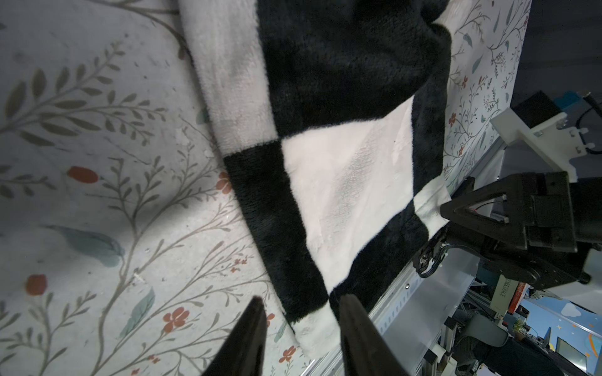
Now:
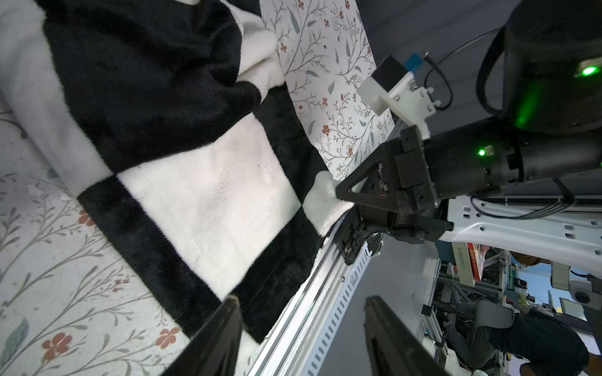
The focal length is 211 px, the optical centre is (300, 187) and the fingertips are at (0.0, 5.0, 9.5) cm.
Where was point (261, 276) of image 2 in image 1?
[359, 271]
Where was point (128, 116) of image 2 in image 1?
[323, 54]
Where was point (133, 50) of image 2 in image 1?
out of view
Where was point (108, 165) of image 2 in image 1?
[276, 125]
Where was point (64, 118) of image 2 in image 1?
[245, 40]
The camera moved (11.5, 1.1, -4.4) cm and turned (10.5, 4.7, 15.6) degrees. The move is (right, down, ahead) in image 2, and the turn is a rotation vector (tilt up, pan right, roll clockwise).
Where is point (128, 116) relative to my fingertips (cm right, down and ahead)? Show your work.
Same point in image 1: (323, 54)
Lens distortion: small
Without the rotation = (323, 54) rotated by (-10.5, -4.7, -15.6) degrees = (276, 104)
Disparity in x = 276 - 128 = 148 px
Pixels from centre = 276 - 300 = -24 px
Depth = (focal length * move right - pixels from centre * move ahead) / disparity = (211 * 11.5 - (-24) * (-4.4)) / 148 = (2426.5 - 105.6) / 148 = 2320.9 / 148 = 15.7 cm
Right of the camera ~ -12.8 cm
Down from the camera ~ -4.9 cm
Offset = (right, down, depth) - fingertips = (-12.8, -4.9, 15.7) - (0.0, 5.0, 9.5) = (-12.8, -9.9, 6.2) cm
Between the fingers? no
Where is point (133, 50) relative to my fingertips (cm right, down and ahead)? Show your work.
Same point in image 1: out of view, so can't triangulate
Estimated depth ~ 17.1 cm
Right of the camera ~ -13.5 cm
Down from the camera ~ -10.4 cm
Offset = (right, down, depth) - fingertips = (-13.5, -10.4, 17.1) - (0.0, 5.0, 9.5) = (-13.5, -15.4, 7.6) cm
Between the fingers? no
